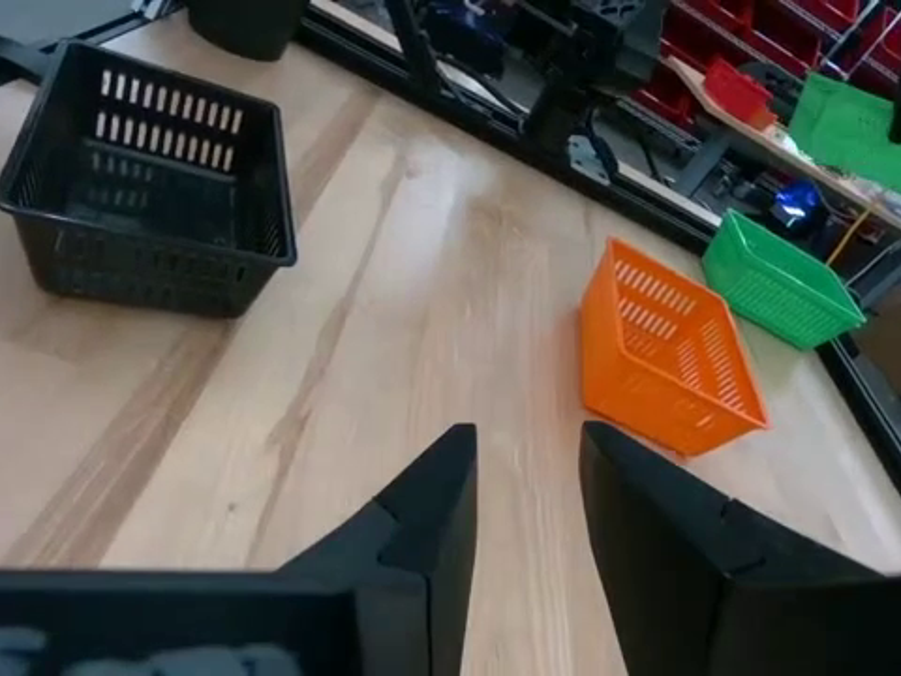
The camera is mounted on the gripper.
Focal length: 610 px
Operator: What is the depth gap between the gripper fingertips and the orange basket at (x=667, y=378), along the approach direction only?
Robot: 0.227 m
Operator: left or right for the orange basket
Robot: right
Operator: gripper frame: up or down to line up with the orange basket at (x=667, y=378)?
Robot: down
